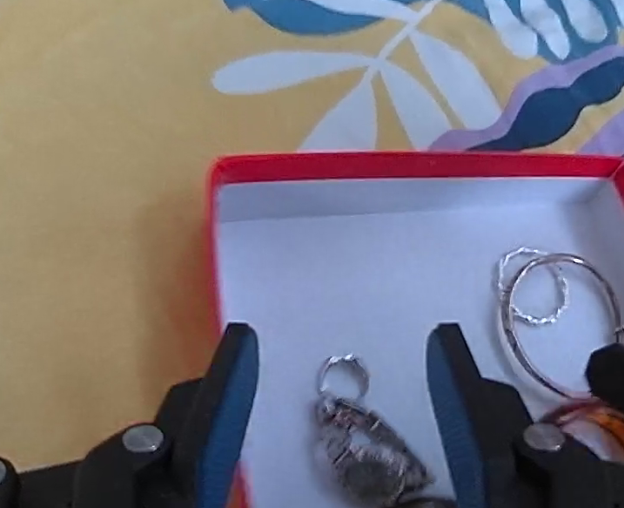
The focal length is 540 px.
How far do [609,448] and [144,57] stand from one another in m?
0.286

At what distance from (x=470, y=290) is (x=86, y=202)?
167mm

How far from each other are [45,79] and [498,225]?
23.2cm

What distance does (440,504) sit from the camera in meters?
0.173

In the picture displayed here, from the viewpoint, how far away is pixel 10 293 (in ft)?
0.611

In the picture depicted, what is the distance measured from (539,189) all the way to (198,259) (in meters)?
0.159

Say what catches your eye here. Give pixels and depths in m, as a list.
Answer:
- red box (421,162): 0.209 m
- yellow bedspread (3,152): 0.212 m
- watch (369,448): 0.182 m

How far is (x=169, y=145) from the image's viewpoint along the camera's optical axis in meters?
0.228

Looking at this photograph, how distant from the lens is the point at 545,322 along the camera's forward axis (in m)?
0.220

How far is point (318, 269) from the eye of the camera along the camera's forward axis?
0.703ft

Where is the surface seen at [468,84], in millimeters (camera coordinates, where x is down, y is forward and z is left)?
(-95, 281, -88)

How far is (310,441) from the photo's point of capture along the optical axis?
182 mm

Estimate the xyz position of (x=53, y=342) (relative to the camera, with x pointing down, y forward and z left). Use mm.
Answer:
(34, 181, 96)

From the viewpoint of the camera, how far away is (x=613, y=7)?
35.8 cm

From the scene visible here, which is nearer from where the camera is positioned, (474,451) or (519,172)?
(474,451)

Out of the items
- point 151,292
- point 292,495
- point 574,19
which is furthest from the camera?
point 574,19

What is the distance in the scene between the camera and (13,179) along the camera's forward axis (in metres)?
0.207

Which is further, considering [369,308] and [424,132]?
[424,132]
